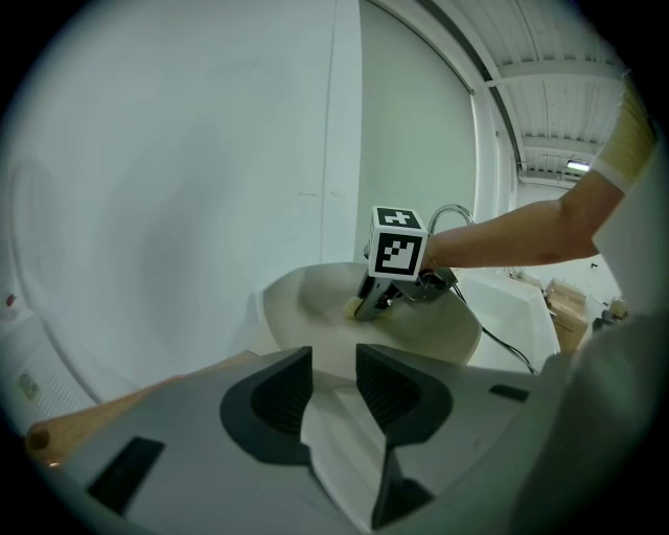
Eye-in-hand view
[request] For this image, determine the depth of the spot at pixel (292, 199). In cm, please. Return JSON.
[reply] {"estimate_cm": 30.0}
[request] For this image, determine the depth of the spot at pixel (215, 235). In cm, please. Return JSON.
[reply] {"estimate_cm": 25.2}
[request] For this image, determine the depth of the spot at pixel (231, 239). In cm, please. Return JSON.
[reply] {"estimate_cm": 26.8}
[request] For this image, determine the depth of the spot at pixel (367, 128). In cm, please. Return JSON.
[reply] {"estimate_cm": 46.1}
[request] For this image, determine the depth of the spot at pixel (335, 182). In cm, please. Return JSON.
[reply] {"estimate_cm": 33.0}
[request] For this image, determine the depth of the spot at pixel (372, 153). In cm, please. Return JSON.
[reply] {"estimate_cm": 50.3}
